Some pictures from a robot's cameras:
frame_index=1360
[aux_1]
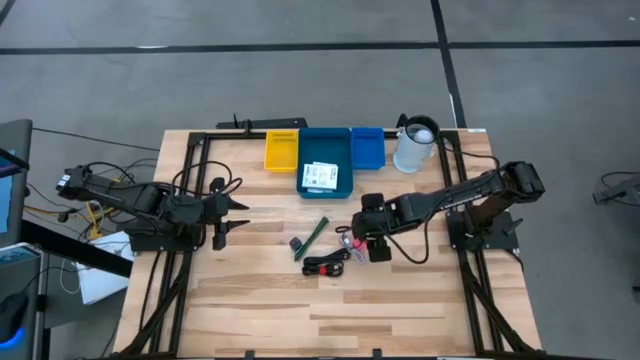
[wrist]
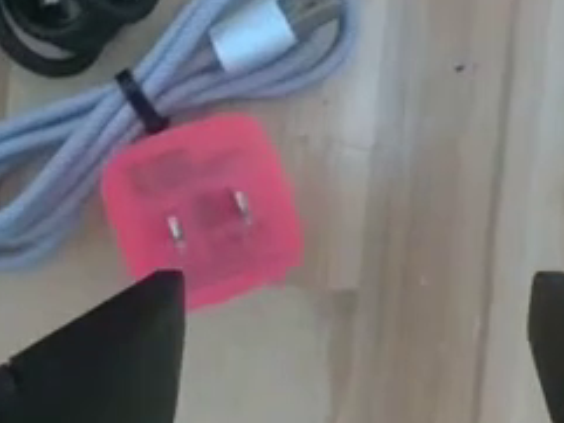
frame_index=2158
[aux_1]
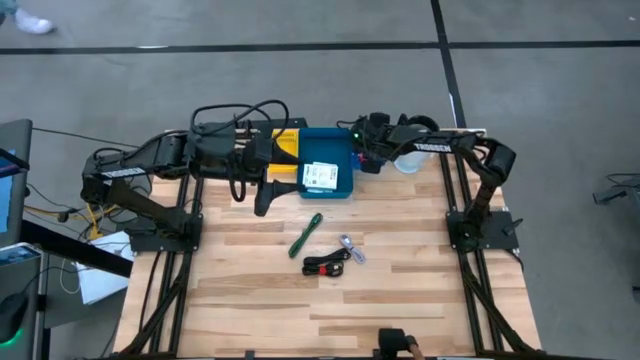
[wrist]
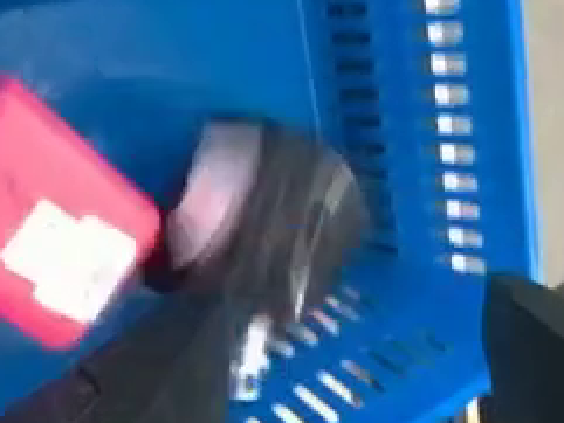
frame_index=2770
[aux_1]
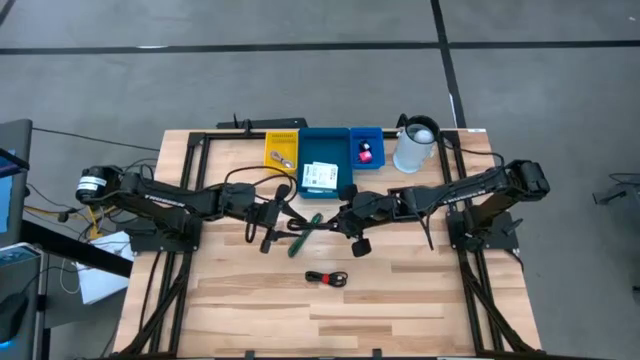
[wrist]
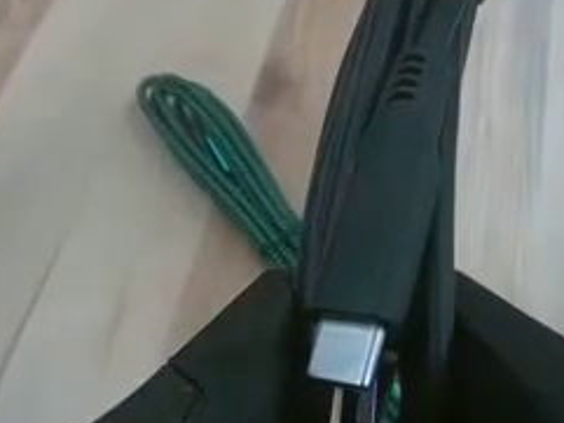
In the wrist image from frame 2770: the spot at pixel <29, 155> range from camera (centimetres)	27.0
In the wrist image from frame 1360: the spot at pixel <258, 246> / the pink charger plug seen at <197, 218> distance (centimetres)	1.3
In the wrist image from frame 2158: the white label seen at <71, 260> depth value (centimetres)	13.2
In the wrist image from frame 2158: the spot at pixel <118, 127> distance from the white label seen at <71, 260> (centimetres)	4.4
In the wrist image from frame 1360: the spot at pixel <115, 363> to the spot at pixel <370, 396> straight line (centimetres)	12.6
